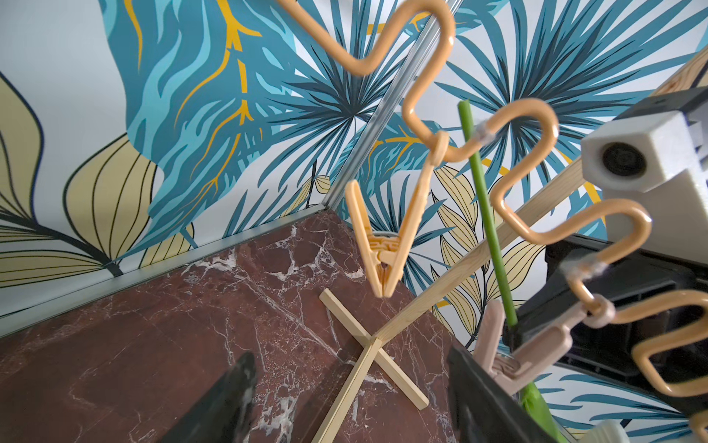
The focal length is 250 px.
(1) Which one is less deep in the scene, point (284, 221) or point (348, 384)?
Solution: Point (348, 384).
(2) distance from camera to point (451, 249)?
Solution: 67.7 cm.
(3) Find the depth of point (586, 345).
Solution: 14.4 cm.
